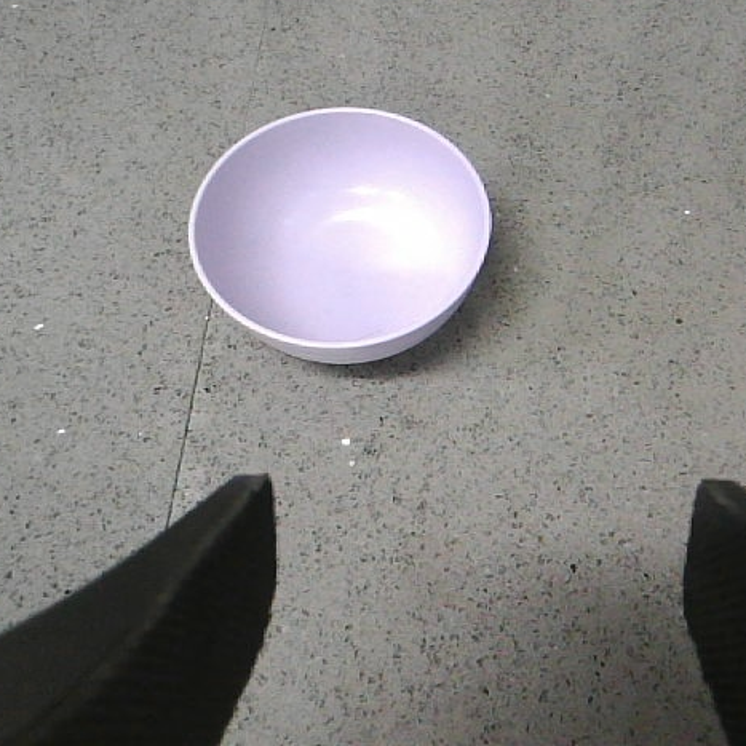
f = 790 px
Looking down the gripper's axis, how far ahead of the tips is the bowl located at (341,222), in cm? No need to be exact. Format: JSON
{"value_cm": 30}
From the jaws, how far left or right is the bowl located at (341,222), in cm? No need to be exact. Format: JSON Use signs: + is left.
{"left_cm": 7}
